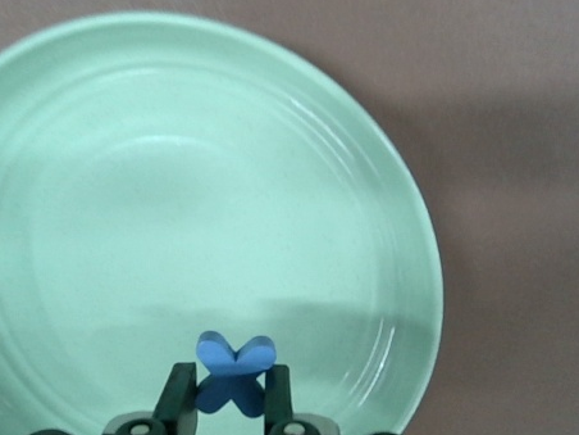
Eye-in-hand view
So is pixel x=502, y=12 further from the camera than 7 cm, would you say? Yes
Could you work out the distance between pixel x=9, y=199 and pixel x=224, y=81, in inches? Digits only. 3.9
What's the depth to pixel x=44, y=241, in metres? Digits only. 0.197
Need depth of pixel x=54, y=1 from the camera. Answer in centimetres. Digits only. 17.7
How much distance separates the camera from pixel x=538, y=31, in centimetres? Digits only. 17.1
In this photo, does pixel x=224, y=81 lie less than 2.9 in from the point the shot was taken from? No
